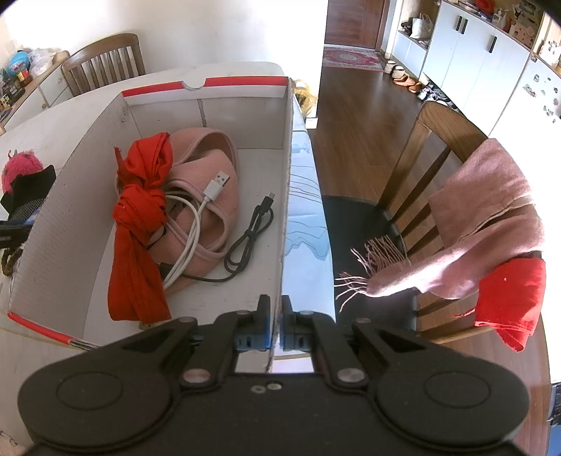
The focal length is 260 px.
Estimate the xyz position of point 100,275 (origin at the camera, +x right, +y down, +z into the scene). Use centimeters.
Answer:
(-18.8, 3.8, 23.6)

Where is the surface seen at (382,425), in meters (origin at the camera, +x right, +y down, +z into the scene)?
(0.022, 0.037, 0.039)

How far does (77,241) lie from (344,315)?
0.50m

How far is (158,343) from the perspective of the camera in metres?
0.07

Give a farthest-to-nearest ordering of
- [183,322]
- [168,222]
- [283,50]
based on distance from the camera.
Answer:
[283,50] > [168,222] > [183,322]

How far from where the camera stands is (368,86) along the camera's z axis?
181.6 centimetres

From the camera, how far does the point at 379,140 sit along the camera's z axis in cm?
144.9

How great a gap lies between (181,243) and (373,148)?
146.5 cm

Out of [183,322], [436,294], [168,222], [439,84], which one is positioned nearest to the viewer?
[183,322]

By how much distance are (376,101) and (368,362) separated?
2.11 meters

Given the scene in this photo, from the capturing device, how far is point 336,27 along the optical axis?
203.8cm

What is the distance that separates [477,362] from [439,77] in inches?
95.96

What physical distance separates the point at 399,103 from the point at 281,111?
1993mm

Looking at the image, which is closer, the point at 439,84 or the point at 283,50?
the point at 283,50

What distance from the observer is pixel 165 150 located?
0.23 meters

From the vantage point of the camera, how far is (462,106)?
4.624ft

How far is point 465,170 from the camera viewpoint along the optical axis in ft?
1.19

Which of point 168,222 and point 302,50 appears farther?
point 302,50

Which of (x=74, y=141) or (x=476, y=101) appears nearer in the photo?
(x=74, y=141)

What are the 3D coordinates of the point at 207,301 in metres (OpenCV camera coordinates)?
(-0.061, 0.057, 0.232)

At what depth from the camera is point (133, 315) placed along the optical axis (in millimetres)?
191

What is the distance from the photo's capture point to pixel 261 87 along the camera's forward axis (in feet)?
0.81

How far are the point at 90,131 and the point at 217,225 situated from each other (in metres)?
0.18
